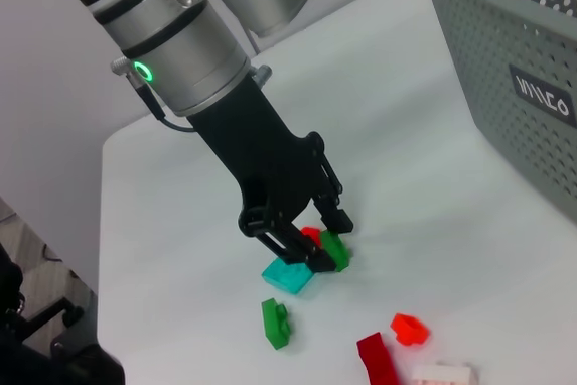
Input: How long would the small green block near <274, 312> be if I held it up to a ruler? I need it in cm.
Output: 3.4 centimeters
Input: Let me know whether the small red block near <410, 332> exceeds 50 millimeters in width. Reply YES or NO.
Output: NO
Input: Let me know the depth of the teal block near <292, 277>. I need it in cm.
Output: 42.9 centimeters
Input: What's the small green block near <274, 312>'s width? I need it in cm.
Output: 1.6 centimeters
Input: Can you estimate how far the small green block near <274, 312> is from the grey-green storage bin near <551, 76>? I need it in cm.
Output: 22.6 centimeters
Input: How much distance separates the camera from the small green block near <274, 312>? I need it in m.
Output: 0.403 meters
